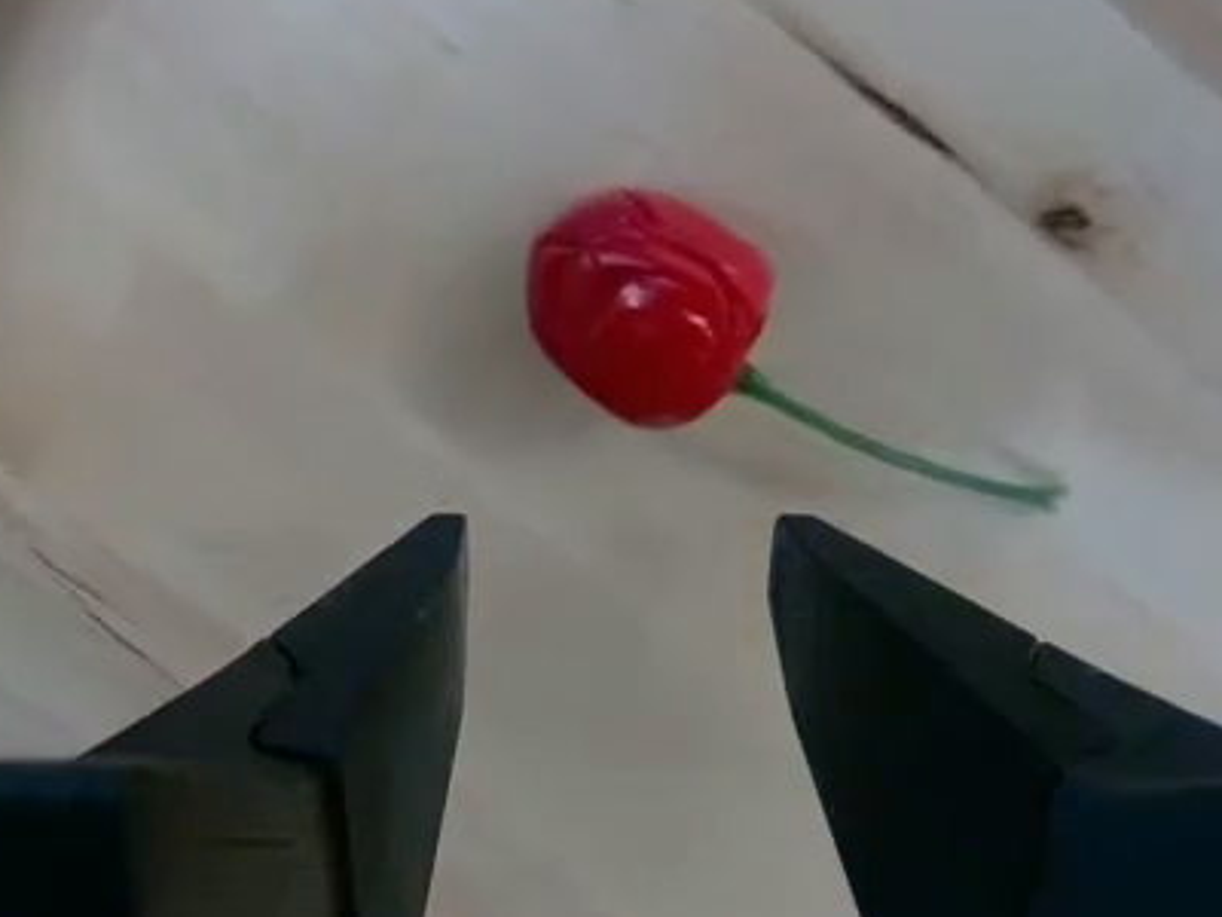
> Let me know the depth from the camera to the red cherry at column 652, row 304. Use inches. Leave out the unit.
3.8
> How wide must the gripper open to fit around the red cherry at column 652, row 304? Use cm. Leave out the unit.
2.5
